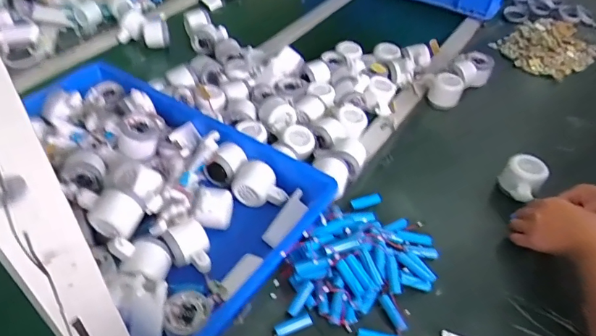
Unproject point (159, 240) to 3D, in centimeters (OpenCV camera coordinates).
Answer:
(-18.9, 9.9, 56.6)

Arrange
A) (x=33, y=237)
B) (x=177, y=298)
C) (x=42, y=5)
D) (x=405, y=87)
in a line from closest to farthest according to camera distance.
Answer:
(x=33, y=237) → (x=177, y=298) → (x=405, y=87) → (x=42, y=5)

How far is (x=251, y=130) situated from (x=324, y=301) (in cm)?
33.5

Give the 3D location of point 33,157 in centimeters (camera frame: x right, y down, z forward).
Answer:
(-12.5, -0.5, 19.2)

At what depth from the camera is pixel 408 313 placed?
0.59m

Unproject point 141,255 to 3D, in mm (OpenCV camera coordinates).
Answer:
(-206, 115, 544)

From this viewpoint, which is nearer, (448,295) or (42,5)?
(448,295)

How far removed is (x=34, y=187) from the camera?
0.650 feet

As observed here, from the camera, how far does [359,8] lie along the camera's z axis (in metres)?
1.28

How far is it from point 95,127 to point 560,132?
2.915 ft

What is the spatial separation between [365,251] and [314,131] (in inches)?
10.31

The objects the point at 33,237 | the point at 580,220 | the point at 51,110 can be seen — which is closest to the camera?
the point at 33,237

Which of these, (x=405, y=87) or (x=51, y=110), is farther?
(x=405, y=87)

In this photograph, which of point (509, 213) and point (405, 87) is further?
point (405, 87)

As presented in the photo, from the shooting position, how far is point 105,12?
3.765 feet

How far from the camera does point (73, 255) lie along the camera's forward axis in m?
0.24

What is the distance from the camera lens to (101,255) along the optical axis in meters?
0.53

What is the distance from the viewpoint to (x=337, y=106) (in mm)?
881

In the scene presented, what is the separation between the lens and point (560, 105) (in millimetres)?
1090

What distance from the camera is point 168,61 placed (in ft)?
3.55

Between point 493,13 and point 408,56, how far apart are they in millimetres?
435

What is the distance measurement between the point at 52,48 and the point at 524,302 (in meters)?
1.11

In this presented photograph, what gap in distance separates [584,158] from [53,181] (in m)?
0.96
